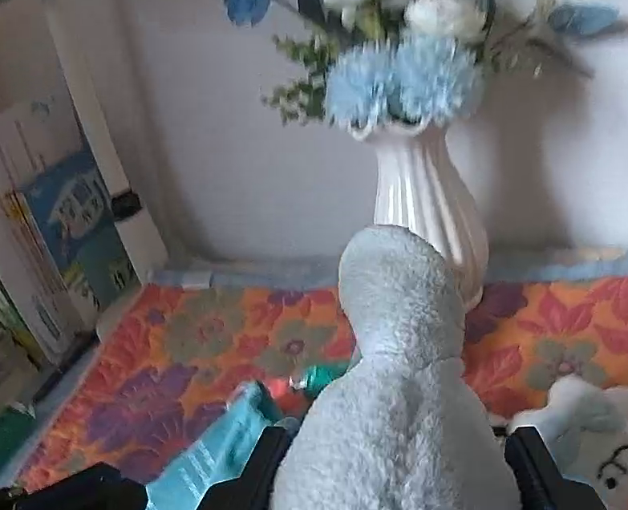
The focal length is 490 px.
Which object has the greater depth, the pale blue plush toy at (390, 465) or the flowered cloth at (591, 337)?
A. the flowered cloth
B. the pale blue plush toy
Answer: A. the flowered cloth
I'm trying to tell which is farther from the camera, the small white cloud plush at (607, 441) or the spot at (7, 376).
A. the spot at (7, 376)
B. the small white cloud plush at (607, 441)
Answer: A. the spot at (7, 376)
Length of the straight line joining the small white cloud plush at (607, 441) and the pale blue plush toy at (390, 465)?
A. 19.2 cm
B. 33.4 cm
Answer: A. 19.2 cm
Determine the distance from the spot at (7, 376) to the flowered cloth at (591, 337).
A. 94.2 cm
B. 39.5 cm
C. 61.0 cm
Answer: C. 61.0 cm
Depth-wise, the spot at (248, 496) or the spot at (257, 16): which comes first?
A. the spot at (248, 496)
B. the spot at (257, 16)
Answer: A. the spot at (248, 496)
What distance separates the spot at (156, 39) from the camera?
A. 30.0 cm
B. 49.9 cm
C. 83.0 cm
Answer: B. 49.9 cm
How far does the spot at (493, 376) lie from the point of view of this shot?
A. 296.5 cm
B. 31.4 cm
C. 140.2 cm
D. 66.3 cm
Answer: B. 31.4 cm
How far is the spot at (14, 414) from where the picture was taken?
A. 93.7 cm
B. 45.4 cm
Answer: B. 45.4 cm
